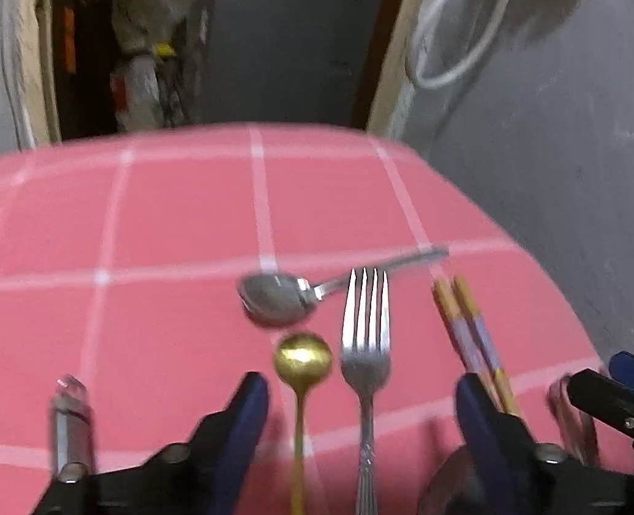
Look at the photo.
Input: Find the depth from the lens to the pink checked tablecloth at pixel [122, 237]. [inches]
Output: around 8.4 in
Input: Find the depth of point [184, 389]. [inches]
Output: around 6.3 in
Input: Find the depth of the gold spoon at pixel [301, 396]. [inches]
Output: around 6.5 in
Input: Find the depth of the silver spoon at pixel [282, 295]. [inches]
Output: around 7.6 in
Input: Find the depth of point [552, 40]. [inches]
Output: around 18.4 in
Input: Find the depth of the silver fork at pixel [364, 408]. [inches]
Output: around 6.3 in
